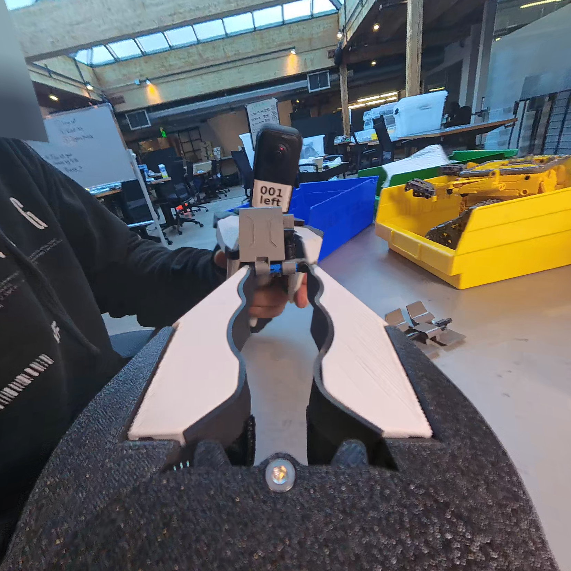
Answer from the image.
Q: Can you measure the yellow bin at (511, 251) to the surface at (119, 18) in centimetres? Round it. Format: JSON
A: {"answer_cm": 569}
Q: Compute the norm of the vector from the blue pin at (275, 268) to the blue bin at (339, 208). Use centimetres. Round it. Format: JSON
A: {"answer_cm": 40}
Q: Checking: how far is the surface at (56, 69) from my camera right now in centimetres? Round it. Format: JSON
A: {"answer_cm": 503}
Q: which is deeper the flat grey panel at (262, 237) or the blue bin at (339, 208)
Format: JSON
A: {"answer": "blue bin"}
Q: camera to the yellow bin at (511, 251) longer than camera to the blue pin at (275, 268)? Format: JSON
A: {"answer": true}
